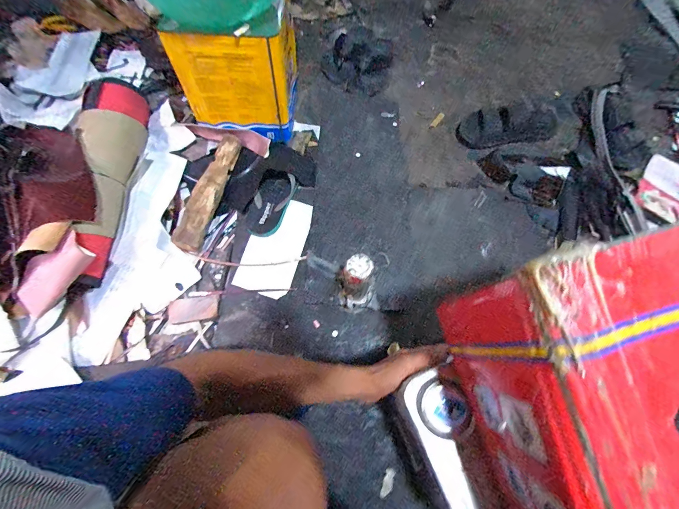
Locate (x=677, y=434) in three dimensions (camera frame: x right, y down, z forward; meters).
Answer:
(0.209, 0.111, 0.189)

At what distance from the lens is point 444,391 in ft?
1.273

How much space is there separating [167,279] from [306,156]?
1.439 feet

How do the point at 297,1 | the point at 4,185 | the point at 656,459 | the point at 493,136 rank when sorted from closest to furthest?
the point at 656,459
the point at 4,185
the point at 493,136
the point at 297,1

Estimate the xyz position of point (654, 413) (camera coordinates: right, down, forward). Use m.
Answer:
(0.195, 0.098, 0.189)

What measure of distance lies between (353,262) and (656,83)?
4.097 feet

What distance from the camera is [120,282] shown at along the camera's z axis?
0.645 metres

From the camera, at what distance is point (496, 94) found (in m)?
0.879

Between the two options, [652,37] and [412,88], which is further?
[652,37]

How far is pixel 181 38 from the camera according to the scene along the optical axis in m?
0.578

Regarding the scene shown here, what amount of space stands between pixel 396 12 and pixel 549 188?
80.2 cm

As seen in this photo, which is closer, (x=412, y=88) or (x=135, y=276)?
(x=135, y=276)

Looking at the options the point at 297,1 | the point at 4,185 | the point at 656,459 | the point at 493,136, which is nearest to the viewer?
the point at 656,459

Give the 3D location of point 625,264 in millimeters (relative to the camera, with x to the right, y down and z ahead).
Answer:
(183, 6, 196)

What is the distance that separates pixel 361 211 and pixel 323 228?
0.104 metres

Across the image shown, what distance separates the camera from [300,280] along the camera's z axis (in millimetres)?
682

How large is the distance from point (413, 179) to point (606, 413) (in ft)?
2.230

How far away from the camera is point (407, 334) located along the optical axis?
0.645 meters

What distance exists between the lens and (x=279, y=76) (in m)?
0.675

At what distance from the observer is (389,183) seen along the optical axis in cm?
78.5

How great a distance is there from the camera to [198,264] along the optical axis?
690mm

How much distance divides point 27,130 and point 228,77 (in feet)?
1.499

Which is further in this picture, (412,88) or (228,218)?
(412,88)
